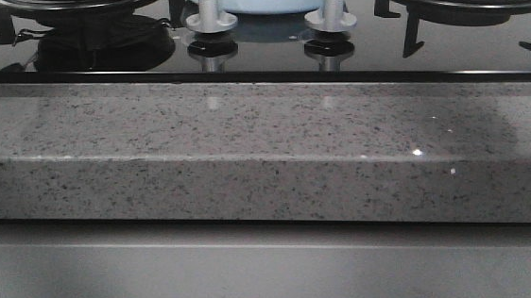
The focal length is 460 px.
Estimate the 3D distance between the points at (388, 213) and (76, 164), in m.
0.17
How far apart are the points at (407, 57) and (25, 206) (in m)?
0.73
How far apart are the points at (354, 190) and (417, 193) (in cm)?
3.2
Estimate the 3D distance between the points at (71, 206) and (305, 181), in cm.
12.5
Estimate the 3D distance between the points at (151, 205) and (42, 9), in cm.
29.1
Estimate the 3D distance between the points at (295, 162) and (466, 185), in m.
0.09
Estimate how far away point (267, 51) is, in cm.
85.6
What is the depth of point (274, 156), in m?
0.23
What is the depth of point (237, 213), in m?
0.25
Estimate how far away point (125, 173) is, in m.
0.24
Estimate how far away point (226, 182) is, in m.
0.24
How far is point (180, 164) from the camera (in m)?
0.24
